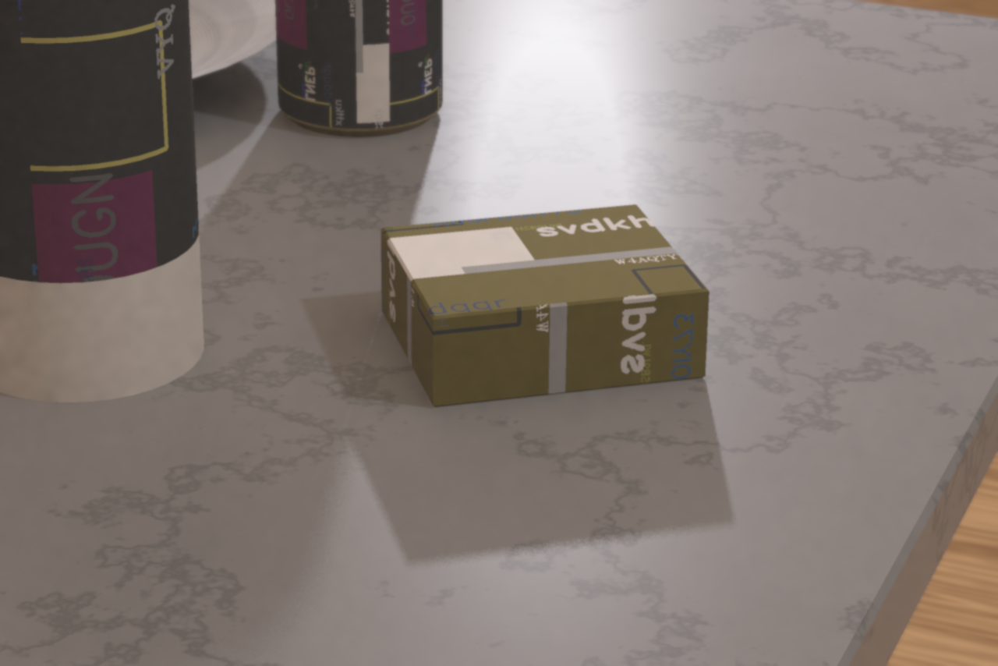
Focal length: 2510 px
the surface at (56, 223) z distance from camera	0.745 m
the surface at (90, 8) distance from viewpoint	0.721 m
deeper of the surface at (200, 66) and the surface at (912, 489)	the surface at (200, 66)
